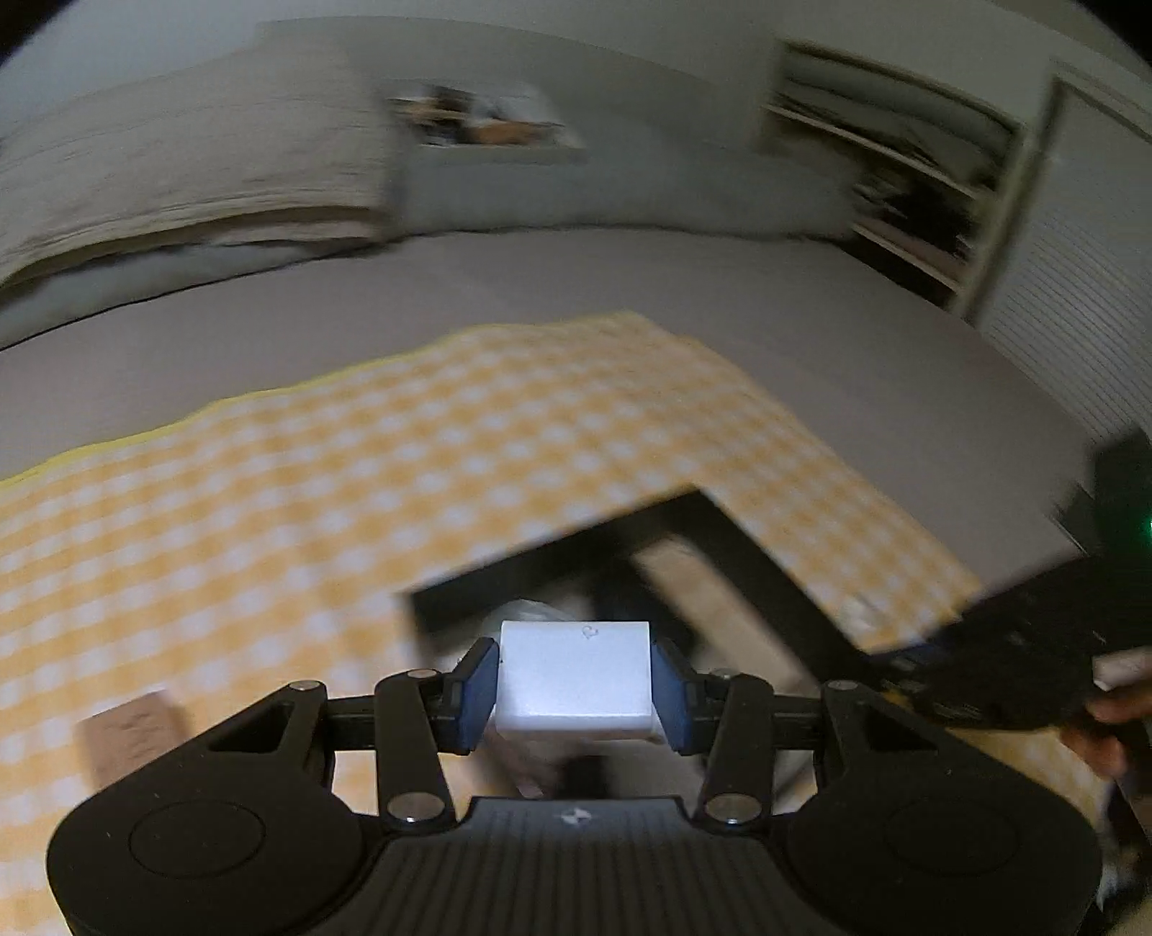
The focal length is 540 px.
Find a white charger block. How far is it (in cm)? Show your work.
Location: (569, 677)
Opposite edges: (575, 736), (576, 622)
Span in the image = sqrt((576 - 575)^2 + (736 - 622)^2) = 114 px
True span ≈ 3.2 cm
Depth = focal length * true span / span in the image = 540 * 3.2 / 114 = 15.2 cm
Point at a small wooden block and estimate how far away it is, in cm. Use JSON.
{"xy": [142, 729], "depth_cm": 19.9}
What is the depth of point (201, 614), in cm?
27.6
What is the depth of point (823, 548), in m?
0.42
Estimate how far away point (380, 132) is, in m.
0.57
